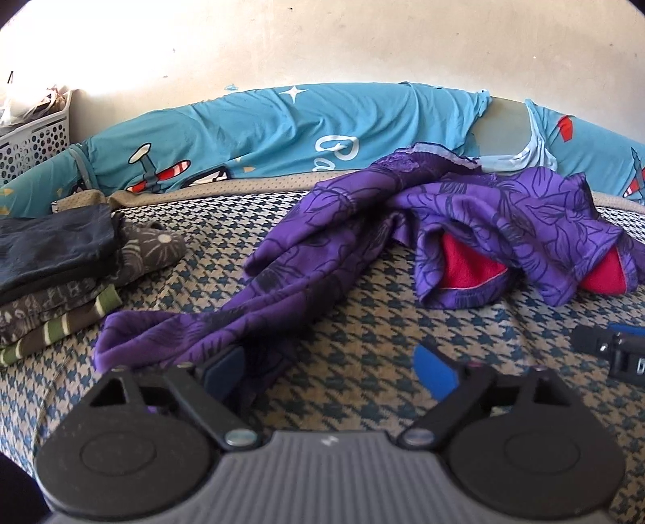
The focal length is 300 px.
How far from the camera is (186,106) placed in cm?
46.2

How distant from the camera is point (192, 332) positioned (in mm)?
178

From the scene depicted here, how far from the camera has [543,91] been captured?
17.35 inches

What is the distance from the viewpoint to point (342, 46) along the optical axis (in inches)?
17.68

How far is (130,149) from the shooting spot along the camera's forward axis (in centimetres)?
48.1

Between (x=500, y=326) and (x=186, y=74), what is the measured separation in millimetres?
701

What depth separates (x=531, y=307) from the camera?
0.25m

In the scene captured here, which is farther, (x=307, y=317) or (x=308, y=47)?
(x=308, y=47)

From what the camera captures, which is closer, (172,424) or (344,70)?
(172,424)

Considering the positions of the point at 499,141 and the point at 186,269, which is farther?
the point at 499,141

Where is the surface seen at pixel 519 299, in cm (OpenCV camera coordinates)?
(18.9, 2.0, 25.7)

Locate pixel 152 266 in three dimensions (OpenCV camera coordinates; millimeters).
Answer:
(-201, -14, 299)

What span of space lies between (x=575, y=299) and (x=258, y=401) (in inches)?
12.83

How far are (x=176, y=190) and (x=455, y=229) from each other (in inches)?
18.89

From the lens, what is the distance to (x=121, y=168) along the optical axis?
1.624ft

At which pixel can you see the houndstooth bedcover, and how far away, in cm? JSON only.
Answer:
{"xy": [363, 363], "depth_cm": 21.5}

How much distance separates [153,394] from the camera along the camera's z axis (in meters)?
0.08

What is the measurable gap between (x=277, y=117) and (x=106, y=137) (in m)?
0.41
